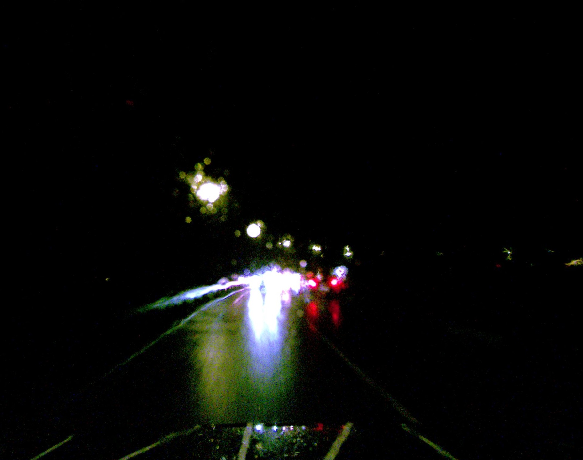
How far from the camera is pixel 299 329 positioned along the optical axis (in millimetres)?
8312

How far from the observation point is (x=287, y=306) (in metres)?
13.4

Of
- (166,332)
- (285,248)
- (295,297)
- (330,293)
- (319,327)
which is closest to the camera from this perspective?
(166,332)

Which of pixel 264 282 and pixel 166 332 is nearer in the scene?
pixel 166 332

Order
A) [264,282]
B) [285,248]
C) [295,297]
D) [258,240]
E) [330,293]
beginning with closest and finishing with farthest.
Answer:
1. [330,293]
2. [295,297]
3. [264,282]
4. [258,240]
5. [285,248]

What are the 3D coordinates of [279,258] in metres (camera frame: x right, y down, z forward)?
(-2.51, 6.16, 66.32)

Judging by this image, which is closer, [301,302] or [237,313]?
[237,313]

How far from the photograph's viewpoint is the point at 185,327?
851 centimetres

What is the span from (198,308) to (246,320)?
415 cm

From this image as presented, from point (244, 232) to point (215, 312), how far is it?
1269 inches

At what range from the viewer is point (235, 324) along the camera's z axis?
8.96 meters

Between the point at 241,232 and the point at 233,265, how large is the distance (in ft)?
30.4

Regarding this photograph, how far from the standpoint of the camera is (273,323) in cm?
913

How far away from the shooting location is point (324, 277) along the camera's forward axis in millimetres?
16068

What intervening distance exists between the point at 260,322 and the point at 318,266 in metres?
7.42

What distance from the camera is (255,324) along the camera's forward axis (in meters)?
8.97

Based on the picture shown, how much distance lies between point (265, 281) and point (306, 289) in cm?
1199

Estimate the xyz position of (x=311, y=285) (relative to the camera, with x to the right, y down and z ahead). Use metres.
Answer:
(1.09, 2.96, 16.14)

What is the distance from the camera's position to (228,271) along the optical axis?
5665 centimetres

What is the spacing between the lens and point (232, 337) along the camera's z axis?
7119mm

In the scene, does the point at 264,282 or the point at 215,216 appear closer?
the point at 215,216

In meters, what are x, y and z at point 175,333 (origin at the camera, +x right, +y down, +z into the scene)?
(-3.23, 2.84, 7.70)

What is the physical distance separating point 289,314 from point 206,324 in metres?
3.24
